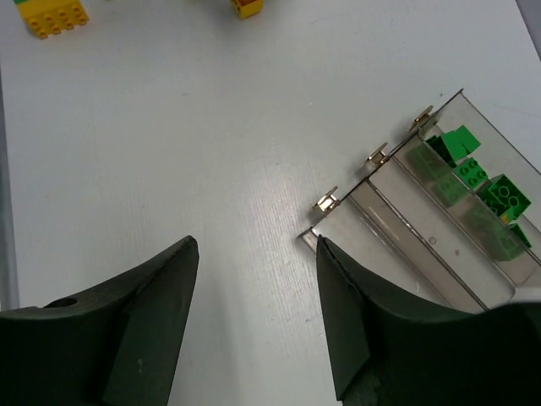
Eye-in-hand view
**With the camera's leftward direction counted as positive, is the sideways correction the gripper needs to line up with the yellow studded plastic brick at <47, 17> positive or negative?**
Positive

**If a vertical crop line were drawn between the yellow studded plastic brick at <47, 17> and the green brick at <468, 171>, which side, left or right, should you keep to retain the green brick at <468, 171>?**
Right

